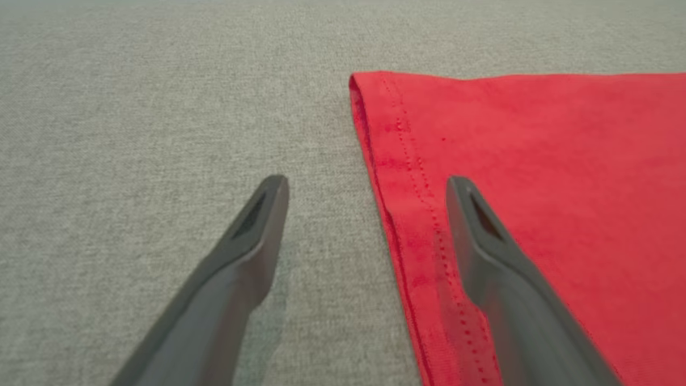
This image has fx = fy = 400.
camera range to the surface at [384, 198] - 12.2 centimeters.
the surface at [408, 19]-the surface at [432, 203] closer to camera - The surface at [432, 203].
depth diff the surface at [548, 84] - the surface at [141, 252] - 5.6 centimeters.
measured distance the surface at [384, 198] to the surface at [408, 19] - 15.7 centimeters.
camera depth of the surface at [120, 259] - 11.3 centimeters.
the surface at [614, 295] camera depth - 10.4 centimeters.
